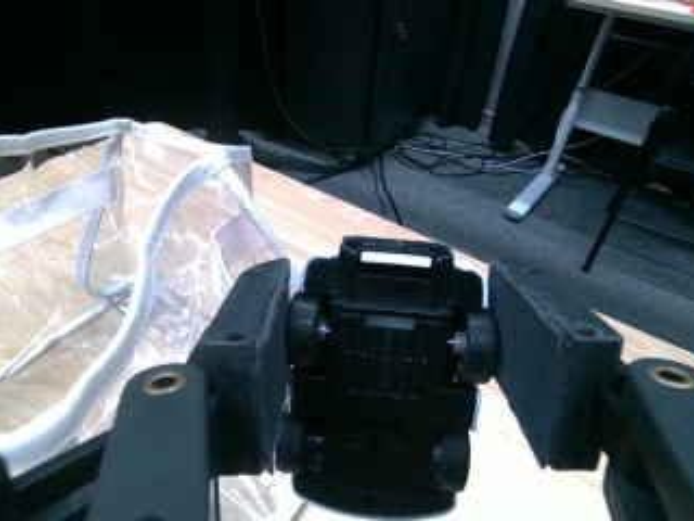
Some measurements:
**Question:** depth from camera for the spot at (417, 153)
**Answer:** 1.928 meters

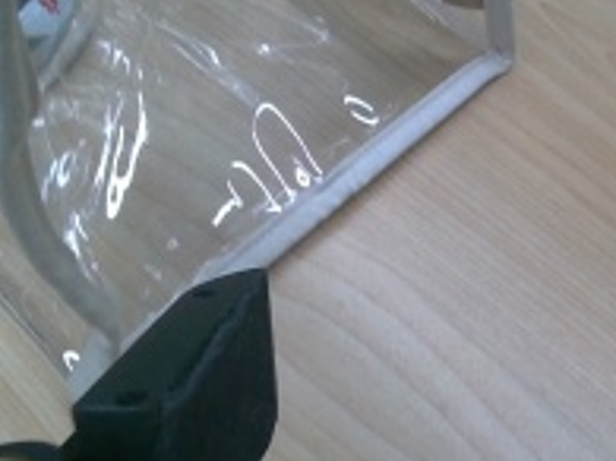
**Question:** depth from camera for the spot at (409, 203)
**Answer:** 0.239 meters

